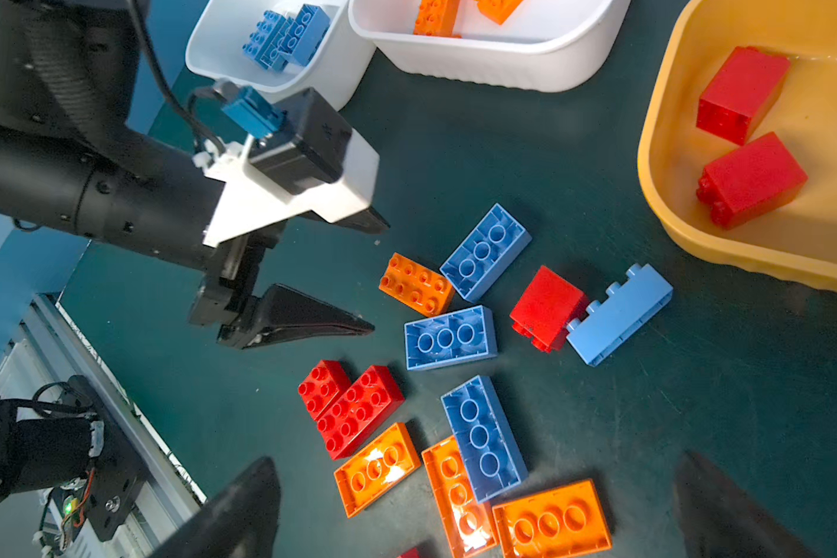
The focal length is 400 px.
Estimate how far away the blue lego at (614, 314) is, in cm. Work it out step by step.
Actual size ≈ 6.4 cm
Edges: (575, 350), (659, 275)
Size in the image = √((659 - 575)² + (350 - 275)²) = 113 px
Depth = focal length · actual size / size in the image = 400 · 6.4 / 113 = 22.7 cm
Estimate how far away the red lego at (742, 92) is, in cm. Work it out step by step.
Actual size ≈ 3.7 cm
Edges: (716, 75), (768, 110)
Size in the image = √((768 - 716)² + (110 - 75)²) = 63 px
Depth = focal length · actual size / size in the image = 400 · 3.7 / 63 = 23.5 cm
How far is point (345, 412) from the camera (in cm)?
30.7
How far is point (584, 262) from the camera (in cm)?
28.3
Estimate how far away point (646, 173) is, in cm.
21.8
